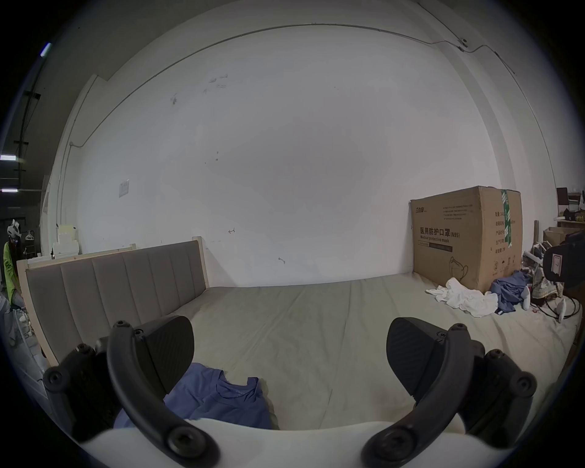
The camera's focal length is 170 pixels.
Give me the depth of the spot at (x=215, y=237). around 117.7 cm
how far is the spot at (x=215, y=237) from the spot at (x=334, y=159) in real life around 98.5 cm
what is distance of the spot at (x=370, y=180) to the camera around 104.2 cm
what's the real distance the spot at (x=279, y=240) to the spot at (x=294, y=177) around 41.8 cm
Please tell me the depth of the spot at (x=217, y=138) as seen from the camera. around 113.6 cm
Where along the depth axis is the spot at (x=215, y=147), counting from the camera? around 114.1 cm
